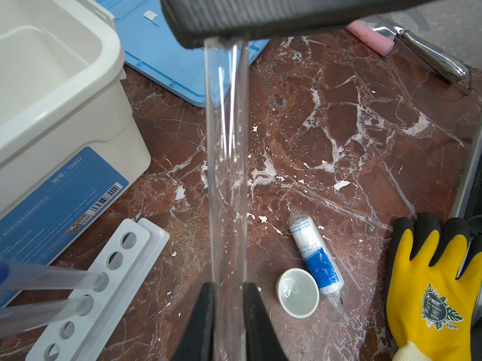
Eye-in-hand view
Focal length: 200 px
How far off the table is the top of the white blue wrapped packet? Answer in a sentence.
Its top is 0.034 meters up.
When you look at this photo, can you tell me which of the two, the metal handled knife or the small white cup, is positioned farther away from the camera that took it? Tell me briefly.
The metal handled knife, by depth.
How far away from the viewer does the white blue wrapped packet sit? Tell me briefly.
Roughly 0.241 meters from the viewpoint.
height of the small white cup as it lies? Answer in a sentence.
Its top is 0.035 meters up.
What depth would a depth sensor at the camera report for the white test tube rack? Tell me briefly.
Approximately 0.216 meters.
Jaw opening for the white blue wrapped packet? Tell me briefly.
Around 0.030 meters across.
